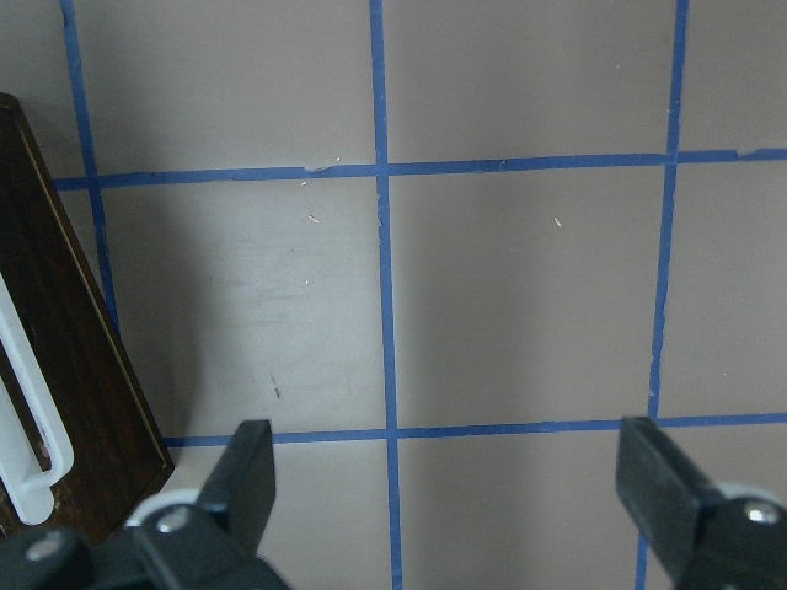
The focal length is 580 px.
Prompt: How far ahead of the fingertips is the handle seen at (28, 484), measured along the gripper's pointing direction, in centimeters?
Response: Approx. 16.2 centimeters.

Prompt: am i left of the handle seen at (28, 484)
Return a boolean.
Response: False

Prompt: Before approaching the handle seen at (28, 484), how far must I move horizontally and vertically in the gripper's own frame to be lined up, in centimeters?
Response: 24.2 centimeters to the left / 11.4 centimeters down.

